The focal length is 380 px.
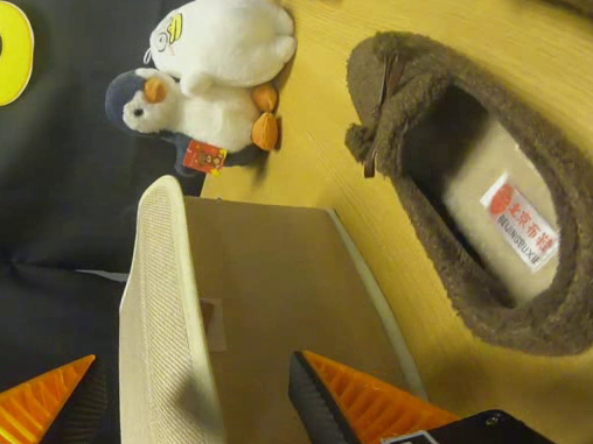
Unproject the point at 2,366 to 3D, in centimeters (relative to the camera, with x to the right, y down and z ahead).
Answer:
(-66.9, 42.0, 65.5)

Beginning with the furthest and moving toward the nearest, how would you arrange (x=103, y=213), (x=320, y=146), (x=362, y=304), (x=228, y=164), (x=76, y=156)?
(x=103, y=213)
(x=76, y=156)
(x=228, y=164)
(x=320, y=146)
(x=362, y=304)

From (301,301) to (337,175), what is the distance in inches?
6.84

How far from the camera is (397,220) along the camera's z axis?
0.30 metres

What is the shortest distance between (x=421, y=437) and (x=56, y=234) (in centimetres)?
107.6

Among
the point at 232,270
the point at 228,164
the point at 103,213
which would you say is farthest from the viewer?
the point at 103,213

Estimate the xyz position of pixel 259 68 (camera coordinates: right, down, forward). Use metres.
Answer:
(-0.036, -0.212, 0.427)

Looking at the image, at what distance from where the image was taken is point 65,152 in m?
0.77

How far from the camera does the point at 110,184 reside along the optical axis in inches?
34.06

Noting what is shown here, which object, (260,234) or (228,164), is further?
(228,164)

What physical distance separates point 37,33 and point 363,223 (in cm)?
77.2

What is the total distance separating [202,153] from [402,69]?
34.8 centimetres

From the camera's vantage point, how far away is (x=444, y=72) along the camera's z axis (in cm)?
13.5

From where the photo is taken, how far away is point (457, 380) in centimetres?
22.7

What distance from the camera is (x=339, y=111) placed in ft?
1.21

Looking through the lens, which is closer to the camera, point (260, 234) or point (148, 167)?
point (260, 234)

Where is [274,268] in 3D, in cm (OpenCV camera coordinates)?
(-1.4, 3.7, 26.6)

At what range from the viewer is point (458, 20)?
221 mm

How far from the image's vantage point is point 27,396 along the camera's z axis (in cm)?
8.8

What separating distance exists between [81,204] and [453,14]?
94.5cm

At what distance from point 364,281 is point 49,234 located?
3.086 feet

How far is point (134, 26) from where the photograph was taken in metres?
0.64

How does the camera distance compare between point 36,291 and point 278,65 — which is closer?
point 278,65
